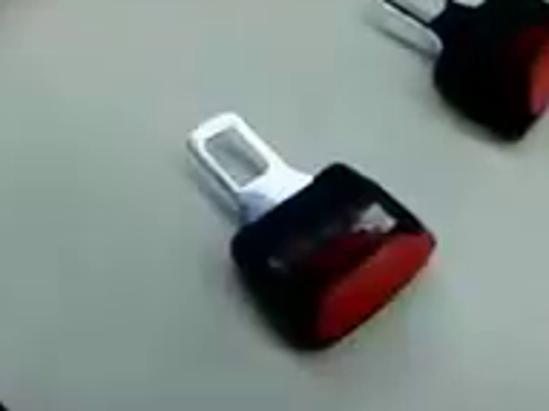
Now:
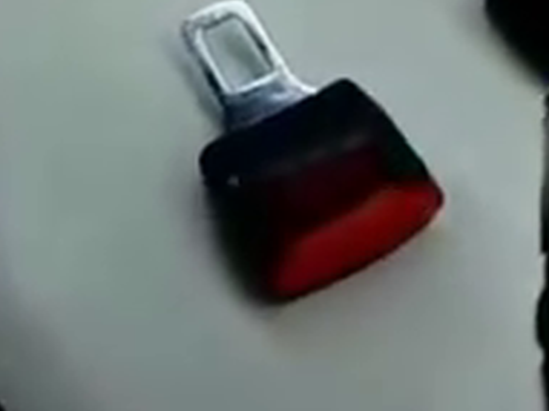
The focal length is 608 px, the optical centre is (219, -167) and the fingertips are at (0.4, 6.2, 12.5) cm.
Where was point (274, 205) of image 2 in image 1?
[303, 270]
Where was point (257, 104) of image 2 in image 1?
[265, 196]
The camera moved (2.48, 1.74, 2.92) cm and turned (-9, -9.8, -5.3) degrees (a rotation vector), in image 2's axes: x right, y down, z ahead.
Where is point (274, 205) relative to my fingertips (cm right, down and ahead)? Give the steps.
In image 1: (303, 270)
Lens distortion: noticeable, but triangulation still works here
Corrected for the turn = (303, 270) rotated by (9, 9.8, 5.3) degrees = (365, 160)
Disparity in x = 365 − 274 = 91 px
Pixels from centre = 365 − 219 = 146 px
Depth = (focal length × move right − pixels from centre × move ahead) ÷ disparity = (608 × 2.48 − 146 × 2.92) ÷ 91 = (1507.84 − 426.32) ÷ 91 = 1081.52 ÷ 91 = 11.9 cm
Right of the camera ≈ 1.2 cm
Down from the camera ≈ 8.4 cm
From the fingertips = (right, down, depth) − fingertips = (1.2, 8.4, 11.9) − (0.4, 6.2, 12.5) = (0.8, 2.2, -0.6) cm
Is that point where the fingertips would close? no
